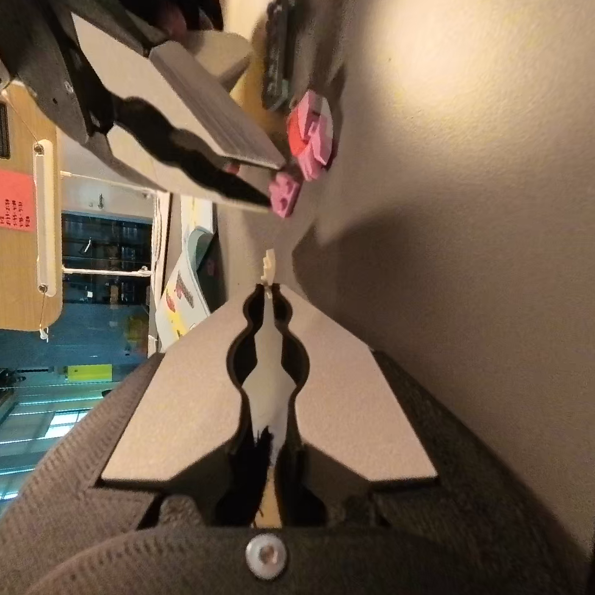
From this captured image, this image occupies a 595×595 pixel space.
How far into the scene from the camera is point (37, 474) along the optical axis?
0.192ft

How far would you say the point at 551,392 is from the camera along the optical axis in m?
0.068

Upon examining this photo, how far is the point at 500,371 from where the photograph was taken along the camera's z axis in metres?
0.076

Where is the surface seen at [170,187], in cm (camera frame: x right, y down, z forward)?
(-7.1, -5.9, 18.8)

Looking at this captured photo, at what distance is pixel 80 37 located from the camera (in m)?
0.147

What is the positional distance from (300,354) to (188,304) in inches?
7.42

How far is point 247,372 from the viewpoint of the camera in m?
0.109

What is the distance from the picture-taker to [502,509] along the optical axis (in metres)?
0.060

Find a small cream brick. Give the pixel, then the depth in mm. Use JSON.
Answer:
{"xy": [268, 267], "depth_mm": 145}

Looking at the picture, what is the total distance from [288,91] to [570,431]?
17.3cm

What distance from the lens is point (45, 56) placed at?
0.161 m

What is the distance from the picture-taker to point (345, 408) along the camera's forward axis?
0.078m

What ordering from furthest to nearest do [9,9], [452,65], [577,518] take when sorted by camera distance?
[9,9], [452,65], [577,518]

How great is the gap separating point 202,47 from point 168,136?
0.140 ft

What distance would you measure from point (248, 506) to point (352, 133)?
0.590 ft

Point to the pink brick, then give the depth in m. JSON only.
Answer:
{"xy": [285, 194], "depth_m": 0.160}

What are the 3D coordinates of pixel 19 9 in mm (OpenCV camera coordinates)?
(-121, -124, 149)

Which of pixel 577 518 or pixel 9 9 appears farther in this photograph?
pixel 9 9

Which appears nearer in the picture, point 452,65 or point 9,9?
point 452,65
